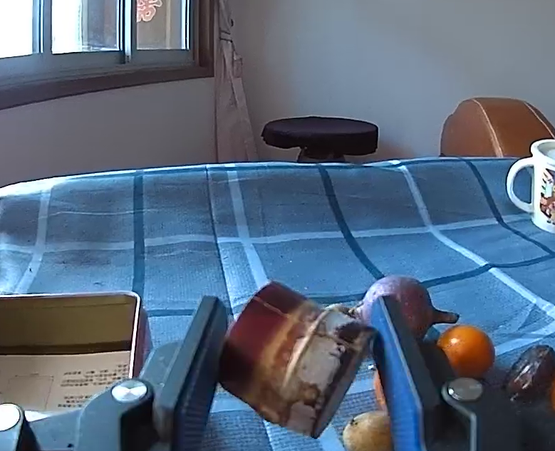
Question: What's the depth to the small yellow fruit located at x=369, y=434? Roughly is fine.
Answer: Maybe 19cm.

Question: How far is the spot at pixel x=552, y=61 from me, looking through this camera? Roughly is fine.
Answer: The camera is 203cm from the spot at pixel x=552, y=61.

Question: depth of the dark date located at x=531, y=370
Roughly is fine.
Answer: Looks like 20cm.

Question: please estimate depth for the spot at pixel x=75, y=164
Roughly is fine.
Answer: 144cm or so.

Question: Tell me how far it is between the dark date located at x=531, y=370 and the small yellow fruit located at x=369, y=434. Roughly is fine.
Answer: approx 10cm

Question: Depth of the spot at pixel x=107, y=143 from the viewer? Roughly is fine.
Answer: About 160cm from the camera.

